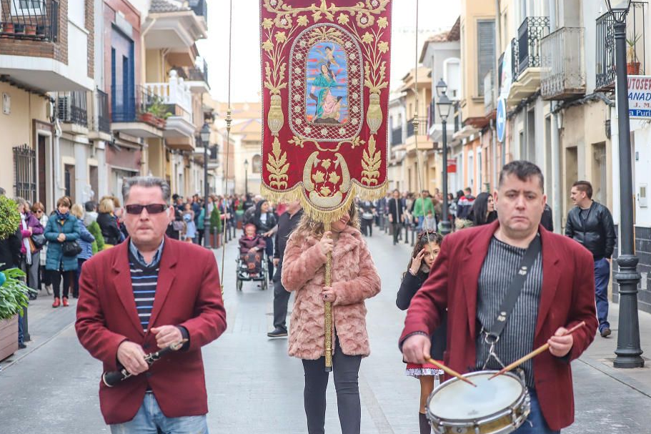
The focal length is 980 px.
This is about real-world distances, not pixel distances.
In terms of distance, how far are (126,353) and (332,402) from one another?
15.8 ft

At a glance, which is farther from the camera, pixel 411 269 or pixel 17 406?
pixel 17 406

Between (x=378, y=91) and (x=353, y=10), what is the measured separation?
25.6 inches

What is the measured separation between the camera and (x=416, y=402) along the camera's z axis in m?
8.46

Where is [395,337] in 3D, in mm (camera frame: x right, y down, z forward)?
(899, 1550, 12508)

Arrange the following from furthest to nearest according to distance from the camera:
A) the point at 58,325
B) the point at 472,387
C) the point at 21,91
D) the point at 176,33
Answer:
the point at 176,33, the point at 21,91, the point at 58,325, the point at 472,387

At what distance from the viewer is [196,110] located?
181ft

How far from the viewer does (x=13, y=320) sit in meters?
11.0

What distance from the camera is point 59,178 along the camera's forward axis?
75.1 feet

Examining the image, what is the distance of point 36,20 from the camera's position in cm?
1845

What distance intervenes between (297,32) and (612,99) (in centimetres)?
1028

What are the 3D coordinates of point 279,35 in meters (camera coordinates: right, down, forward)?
(-0.35, -1.38, 7.40)

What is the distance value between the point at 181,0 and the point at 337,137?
32506 mm

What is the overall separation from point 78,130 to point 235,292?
8020 millimetres

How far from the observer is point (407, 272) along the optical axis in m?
6.53

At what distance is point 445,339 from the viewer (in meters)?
6.31

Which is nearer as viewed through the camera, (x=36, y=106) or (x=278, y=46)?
(x=278, y=46)

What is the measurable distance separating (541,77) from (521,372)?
58.8 ft

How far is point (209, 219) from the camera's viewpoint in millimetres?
32203

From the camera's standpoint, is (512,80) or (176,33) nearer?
(512,80)

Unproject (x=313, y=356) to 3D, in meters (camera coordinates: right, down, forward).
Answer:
(-0.08, 0.88, 6.17)

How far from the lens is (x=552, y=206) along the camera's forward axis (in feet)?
70.6

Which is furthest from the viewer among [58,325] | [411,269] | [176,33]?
[176,33]
